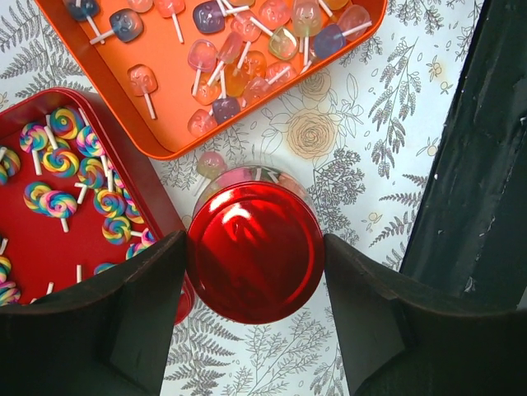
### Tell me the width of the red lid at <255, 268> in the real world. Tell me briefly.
Approximately 59 millimeters.

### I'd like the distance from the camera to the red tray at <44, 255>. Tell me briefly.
283 millimeters.

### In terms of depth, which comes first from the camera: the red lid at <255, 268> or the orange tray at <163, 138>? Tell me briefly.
The red lid, it seems.

